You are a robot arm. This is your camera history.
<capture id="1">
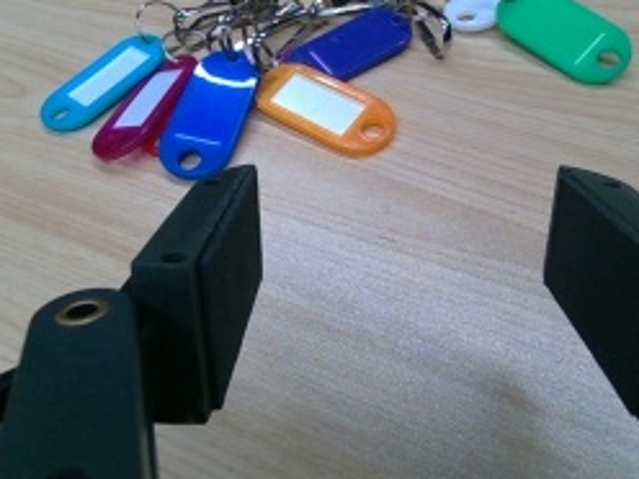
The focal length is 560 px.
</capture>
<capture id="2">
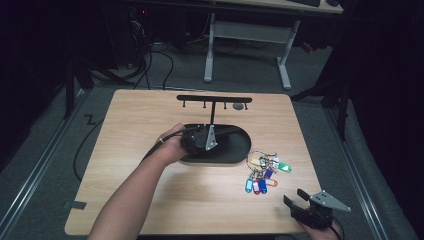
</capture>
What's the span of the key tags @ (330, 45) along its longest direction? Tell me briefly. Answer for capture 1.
0.037 metres end to end.

